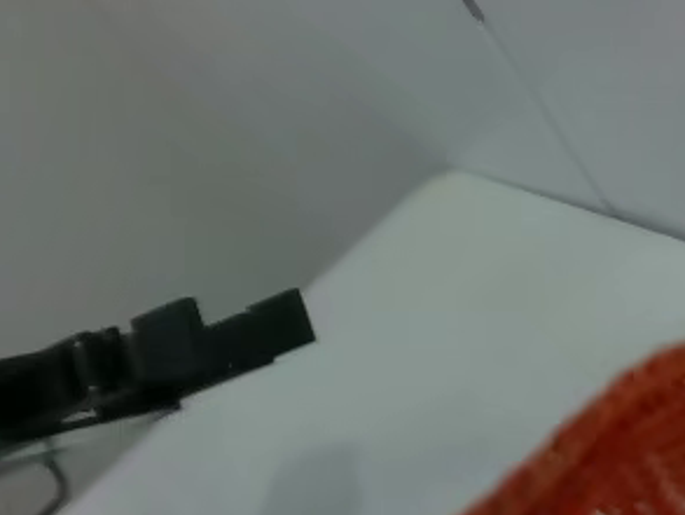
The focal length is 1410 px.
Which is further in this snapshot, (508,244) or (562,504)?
(508,244)

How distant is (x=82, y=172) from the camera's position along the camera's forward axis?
0.924 metres

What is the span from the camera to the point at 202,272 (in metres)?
0.985

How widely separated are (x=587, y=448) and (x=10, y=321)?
603 millimetres

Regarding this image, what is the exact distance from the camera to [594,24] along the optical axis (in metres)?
0.474

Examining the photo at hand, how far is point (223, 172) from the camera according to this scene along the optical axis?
986mm

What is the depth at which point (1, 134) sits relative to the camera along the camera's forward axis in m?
0.888

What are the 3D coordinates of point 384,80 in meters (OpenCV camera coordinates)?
(0.020, -0.083, 0.666)

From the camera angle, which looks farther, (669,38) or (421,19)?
(421,19)

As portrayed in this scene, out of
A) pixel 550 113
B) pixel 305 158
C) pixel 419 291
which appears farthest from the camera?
pixel 305 158

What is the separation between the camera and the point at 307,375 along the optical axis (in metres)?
0.700

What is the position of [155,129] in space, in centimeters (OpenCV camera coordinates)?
(-12.3, -8.4, 95.2)

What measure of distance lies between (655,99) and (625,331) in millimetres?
114

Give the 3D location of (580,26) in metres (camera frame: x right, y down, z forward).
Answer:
(0.082, -0.080, 0.484)

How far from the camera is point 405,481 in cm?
58.3

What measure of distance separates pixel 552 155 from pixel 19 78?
42.2cm

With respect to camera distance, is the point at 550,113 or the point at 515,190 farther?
the point at 515,190

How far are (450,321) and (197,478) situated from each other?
147 mm

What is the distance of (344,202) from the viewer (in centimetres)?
85.7

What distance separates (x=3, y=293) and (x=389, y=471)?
388 millimetres

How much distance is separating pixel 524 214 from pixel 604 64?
0.198 metres

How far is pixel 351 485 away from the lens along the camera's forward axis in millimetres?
605

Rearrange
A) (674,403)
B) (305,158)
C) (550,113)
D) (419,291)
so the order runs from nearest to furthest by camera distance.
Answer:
(674,403), (550,113), (419,291), (305,158)
